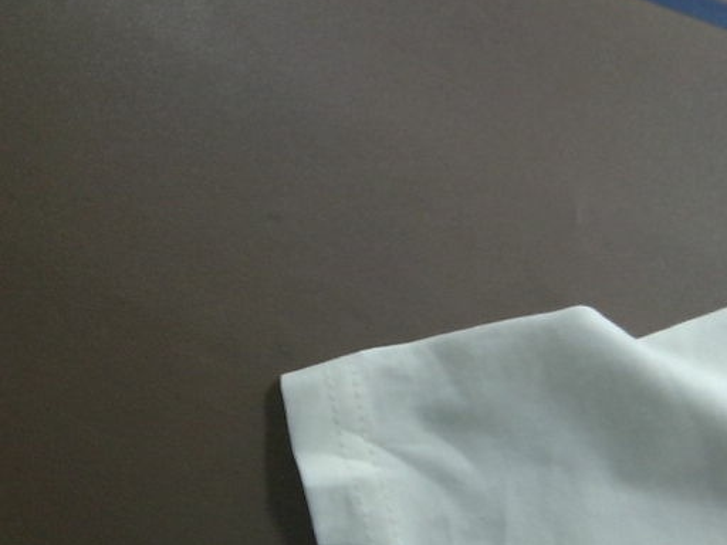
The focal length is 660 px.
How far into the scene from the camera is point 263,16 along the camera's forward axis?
208 mm

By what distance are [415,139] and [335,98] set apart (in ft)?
0.089

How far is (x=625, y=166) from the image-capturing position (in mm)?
193

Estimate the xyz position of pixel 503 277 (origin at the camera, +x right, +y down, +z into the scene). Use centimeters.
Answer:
(3.8, 0.1, 18.1)

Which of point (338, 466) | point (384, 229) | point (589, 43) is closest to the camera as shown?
point (338, 466)

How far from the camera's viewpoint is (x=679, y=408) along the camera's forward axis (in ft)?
0.529

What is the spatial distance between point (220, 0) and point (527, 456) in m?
0.163

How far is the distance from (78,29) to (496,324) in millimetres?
155

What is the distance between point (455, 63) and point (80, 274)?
4.94 inches

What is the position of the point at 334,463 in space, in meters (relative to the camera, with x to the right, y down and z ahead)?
(-0.007, 0.047, 0.161)

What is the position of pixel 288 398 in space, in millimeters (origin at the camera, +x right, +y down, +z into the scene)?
(-19, 32, 166)

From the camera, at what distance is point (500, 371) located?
166 mm

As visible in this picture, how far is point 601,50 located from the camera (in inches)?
8.08

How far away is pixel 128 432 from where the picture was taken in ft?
0.548

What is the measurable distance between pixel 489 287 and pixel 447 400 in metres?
0.034

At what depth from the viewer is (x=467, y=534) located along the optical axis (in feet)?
0.519

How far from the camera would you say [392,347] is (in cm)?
17.2

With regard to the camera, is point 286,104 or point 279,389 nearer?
point 279,389

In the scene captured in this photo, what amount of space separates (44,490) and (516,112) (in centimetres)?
16.5

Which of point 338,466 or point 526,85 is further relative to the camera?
point 526,85

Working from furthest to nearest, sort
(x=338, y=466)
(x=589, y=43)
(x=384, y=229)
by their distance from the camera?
(x=589, y=43)
(x=384, y=229)
(x=338, y=466)

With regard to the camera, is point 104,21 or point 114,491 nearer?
point 114,491

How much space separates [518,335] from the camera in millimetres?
166
